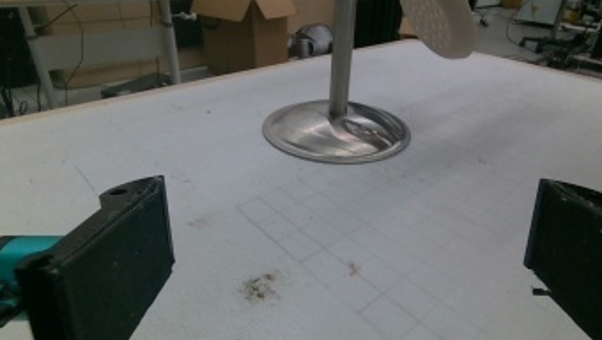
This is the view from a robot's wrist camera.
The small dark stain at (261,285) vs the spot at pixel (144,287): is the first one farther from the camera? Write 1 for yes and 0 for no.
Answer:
1
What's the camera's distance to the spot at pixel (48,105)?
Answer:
Somewhere near 67.4 inches.
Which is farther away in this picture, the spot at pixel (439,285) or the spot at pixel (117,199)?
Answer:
The spot at pixel (439,285) sits farther back.
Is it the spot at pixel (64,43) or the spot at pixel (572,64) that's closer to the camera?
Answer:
Closer: the spot at pixel (64,43)
